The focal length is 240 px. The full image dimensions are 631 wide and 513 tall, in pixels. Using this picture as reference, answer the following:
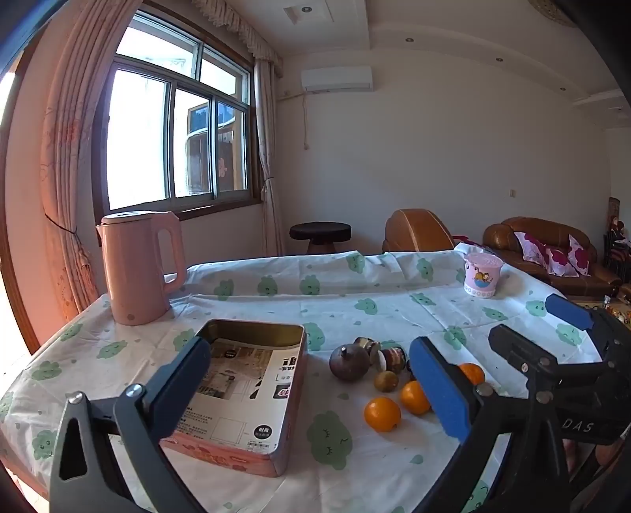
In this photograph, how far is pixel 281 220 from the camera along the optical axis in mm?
2695

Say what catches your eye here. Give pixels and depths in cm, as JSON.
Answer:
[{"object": "open pink tin box", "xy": [252, 390], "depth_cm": 26.2}, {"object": "pink kettle", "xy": [139, 268], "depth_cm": 38.3}, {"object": "dark round fruit", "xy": [349, 362], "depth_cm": 26.3}, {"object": "dark stool", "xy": [319, 234], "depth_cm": 214.3}]

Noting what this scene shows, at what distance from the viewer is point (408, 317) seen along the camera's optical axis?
16.09 inches

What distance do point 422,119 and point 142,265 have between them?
2790mm

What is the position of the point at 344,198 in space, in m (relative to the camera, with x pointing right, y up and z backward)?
(0.394, 0.776, -2.530)

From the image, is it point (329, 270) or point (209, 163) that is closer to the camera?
point (329, 270)

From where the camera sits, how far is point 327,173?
2.489 meters

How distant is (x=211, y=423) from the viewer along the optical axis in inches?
8.18

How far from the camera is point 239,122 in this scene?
6.714 feet

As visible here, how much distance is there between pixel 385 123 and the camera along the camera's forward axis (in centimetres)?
216.3

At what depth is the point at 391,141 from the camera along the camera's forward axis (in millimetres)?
2217

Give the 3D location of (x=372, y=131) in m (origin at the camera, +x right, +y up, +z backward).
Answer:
(0.691, 1.486, -2.229)

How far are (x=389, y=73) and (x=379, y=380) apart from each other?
2.986 metres

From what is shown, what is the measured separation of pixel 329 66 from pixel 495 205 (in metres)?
2.501

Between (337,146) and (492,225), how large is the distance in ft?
6.465

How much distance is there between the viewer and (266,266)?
0.544 meters

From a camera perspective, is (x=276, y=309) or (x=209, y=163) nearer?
(x=276, y=309)

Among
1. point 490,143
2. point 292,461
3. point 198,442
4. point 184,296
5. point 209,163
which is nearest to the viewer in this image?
point 198,442
